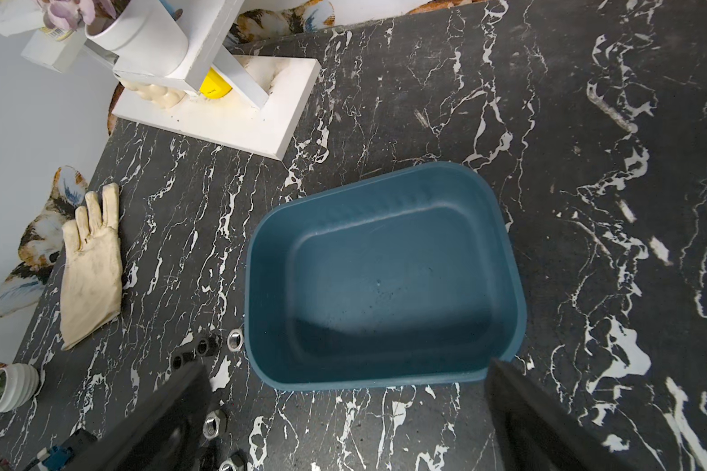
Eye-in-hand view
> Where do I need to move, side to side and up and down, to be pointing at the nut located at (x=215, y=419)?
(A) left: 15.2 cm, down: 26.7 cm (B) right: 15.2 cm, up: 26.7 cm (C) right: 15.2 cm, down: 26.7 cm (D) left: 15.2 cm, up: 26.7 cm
A
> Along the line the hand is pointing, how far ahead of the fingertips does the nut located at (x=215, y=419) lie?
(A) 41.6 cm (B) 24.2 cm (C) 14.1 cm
C
